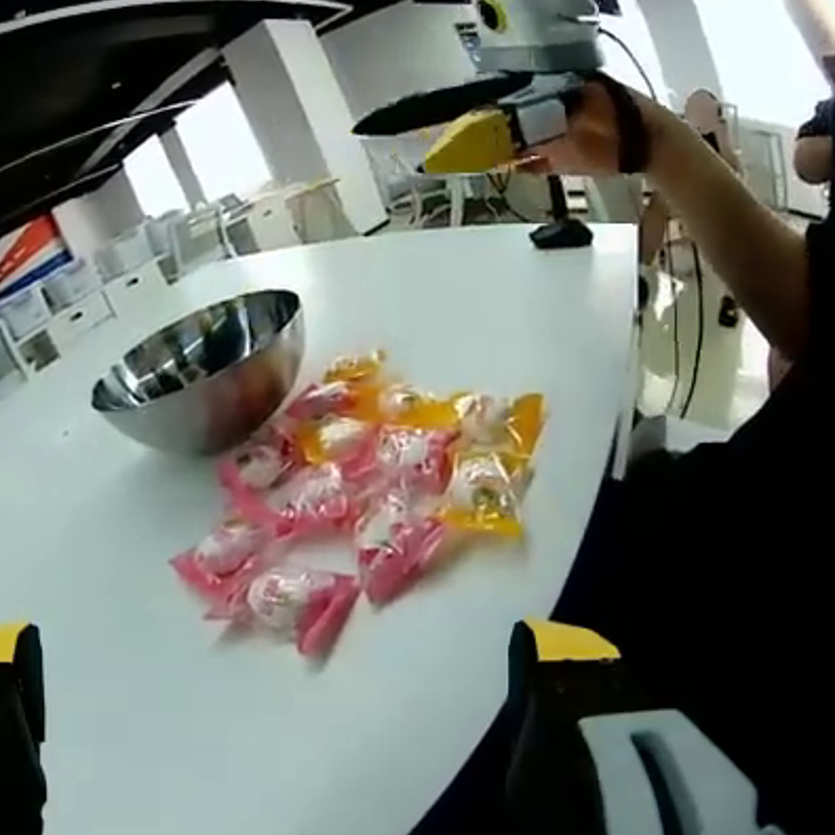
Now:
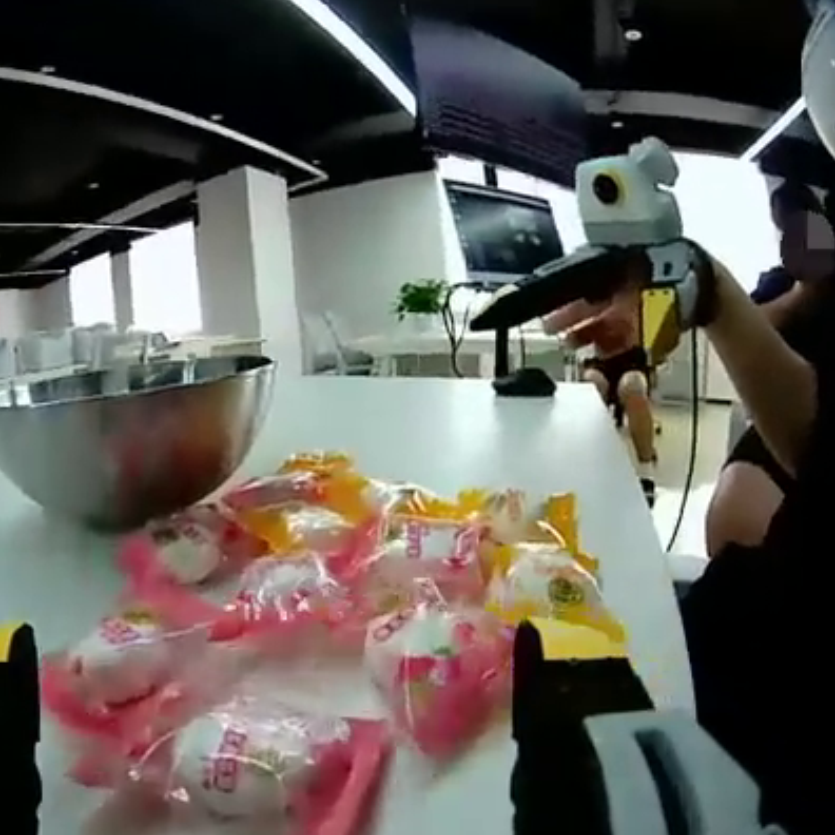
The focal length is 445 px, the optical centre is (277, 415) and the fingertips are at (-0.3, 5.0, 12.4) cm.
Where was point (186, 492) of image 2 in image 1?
[255, 422]
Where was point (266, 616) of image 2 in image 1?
[301, 518]
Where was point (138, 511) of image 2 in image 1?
[225, 442]
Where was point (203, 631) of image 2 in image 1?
[269, 530]
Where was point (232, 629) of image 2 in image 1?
[284, 528]
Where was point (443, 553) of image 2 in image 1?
[416, 459]
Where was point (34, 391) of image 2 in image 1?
[130, 362]
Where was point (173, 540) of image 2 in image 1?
[249, 463]
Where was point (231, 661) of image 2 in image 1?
[282, 543]
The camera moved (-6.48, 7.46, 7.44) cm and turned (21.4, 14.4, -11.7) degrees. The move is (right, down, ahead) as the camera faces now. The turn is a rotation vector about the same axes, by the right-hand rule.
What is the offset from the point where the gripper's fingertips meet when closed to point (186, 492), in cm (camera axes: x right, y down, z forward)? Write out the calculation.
Match in image 1: (255, 422)
Lens distortion: small
Corrected for the turn = (255, 422) rotated by (-21.4, -14.4, 11.7) degrees = (112, 584)
Disparity in y = 584 - 492 = 92 px
Pixels from centre = 584 - 415 = 169 px
Depth = (focal length * move down - pixels from centre * move ahead) / disparity = (445 * 7.46 - 169 * 7.44) / 92 = (3319.7 - 1257.36) / 92 = 2062.34 / 92 = 22.4 cm
Right of the camera = (x - centre x) * depth / focal length = (186 - 277) * 22.4 / 445 = -4.6 cm
Down from the camera = (y - centre y) * depth / focal length = (492 - 415) * 22.4 / 445 = 3.9 cm
Offset = (right, down, depth) - fingertips = (-4.6, 3.9, 22.4) - (-0.3, 5.0, 12.4) = (-4.3, -1.1, 10.0) cm
Would the fingertips close on that exact spot? no
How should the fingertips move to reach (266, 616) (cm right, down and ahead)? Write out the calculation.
Match in image 1: (301, 518)
Lens distortion: small
Corrected for the turn = (301, 518) rotated by (-21.4, -14.4, 11.7) degrees = (135, 716)
Disparity in x = 135 - 266 = -131 px
Pixels from centre = 135 - 277 = -142 px
Depth = (focal length * move right - pixels from centre * move ahead) / disparity = (445 * (-6.48) - (-142) * 7.44) / (-131) = (-2883.6 - (-1056.48)) / (-131) = -1827.12 / (-131) = 13.9 cm
Right of the camera ~ -0.4 cm
Down from the camera ~ 6.8 cm
Offset = (right, down, depth) - fingertips = (-0.4, 6.8, 13.9) - (-0.3, 5.0, 12.4) = (-0.1, 1.8, 1.5) cm
Would the fingertips close on that exact spot? maybe
